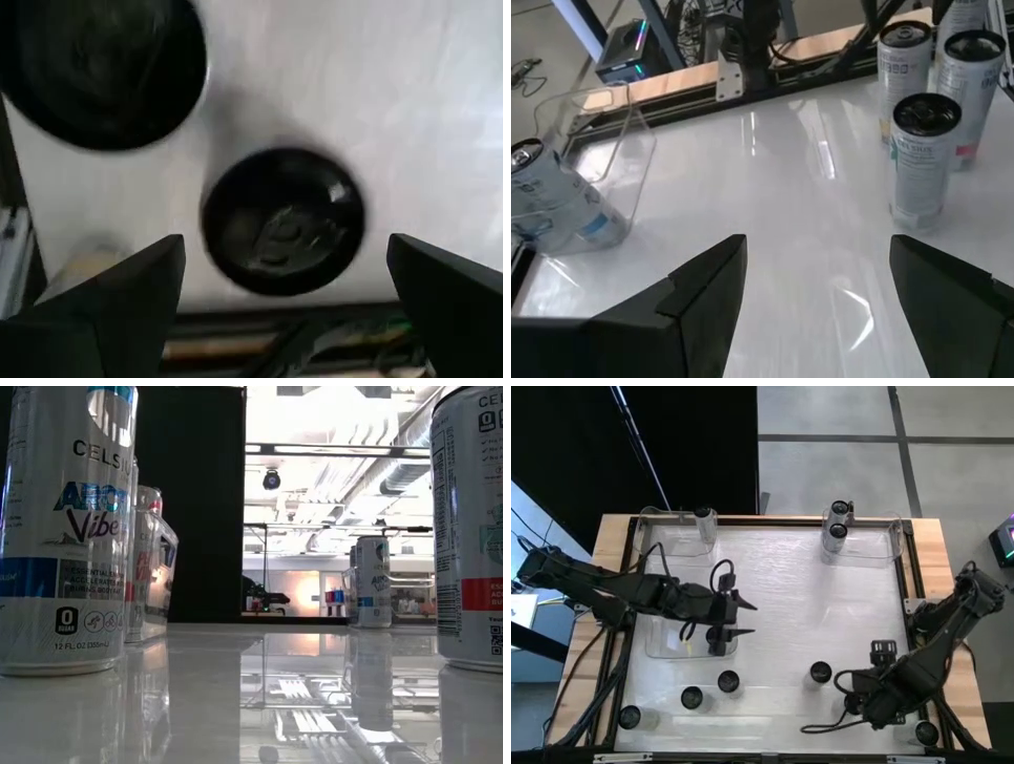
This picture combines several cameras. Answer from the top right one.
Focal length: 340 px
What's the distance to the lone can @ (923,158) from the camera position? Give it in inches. 10.9 inches.
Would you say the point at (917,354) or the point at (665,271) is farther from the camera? The point at (665,271).
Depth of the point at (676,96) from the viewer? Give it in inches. 26.7 inches.
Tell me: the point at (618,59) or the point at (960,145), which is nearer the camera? The point at (960,145).
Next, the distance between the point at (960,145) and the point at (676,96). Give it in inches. 20.3 inches.
